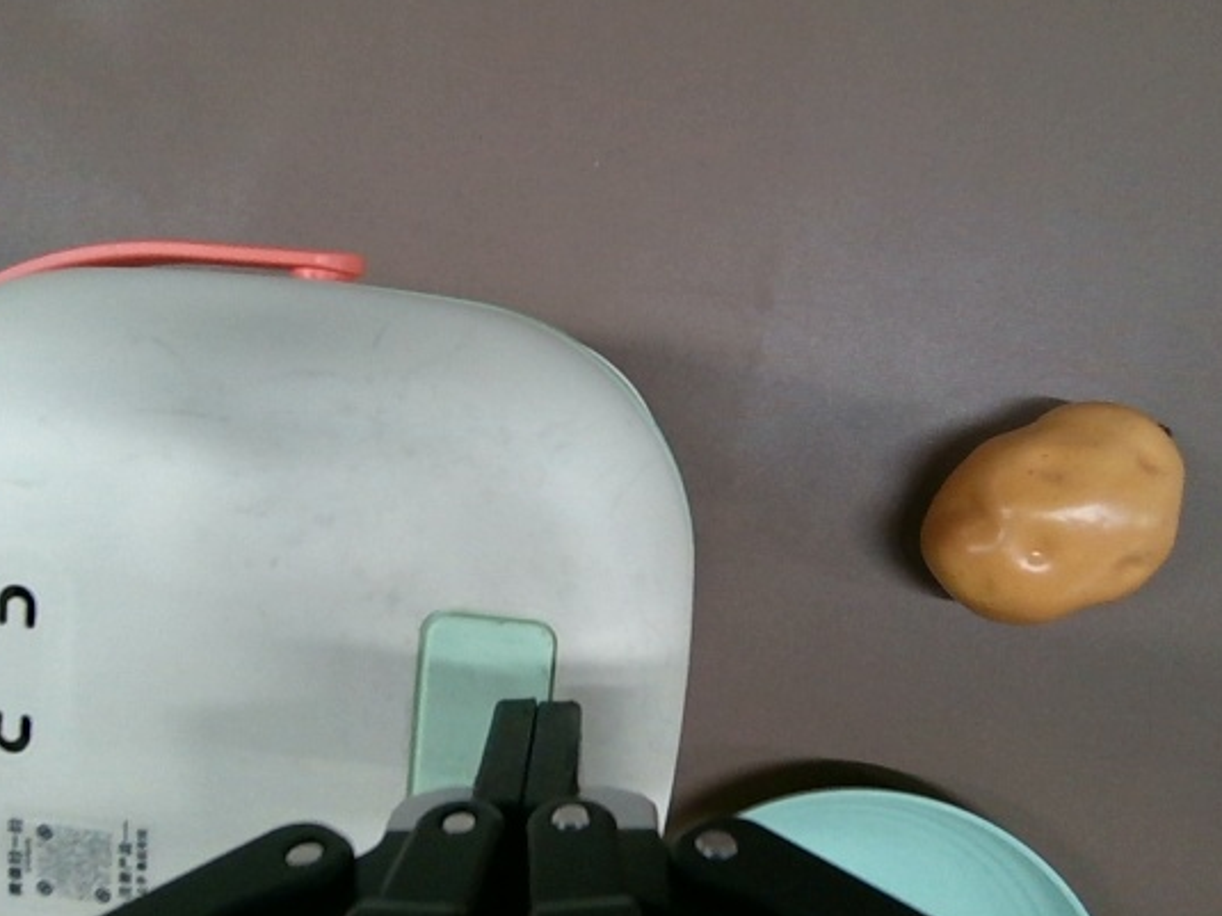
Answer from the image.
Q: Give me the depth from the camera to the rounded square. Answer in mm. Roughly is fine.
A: 167 millimetres
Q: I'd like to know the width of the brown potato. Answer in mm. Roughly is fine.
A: 90 millimetres
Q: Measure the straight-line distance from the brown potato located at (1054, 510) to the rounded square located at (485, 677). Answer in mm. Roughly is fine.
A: 211 millimetres
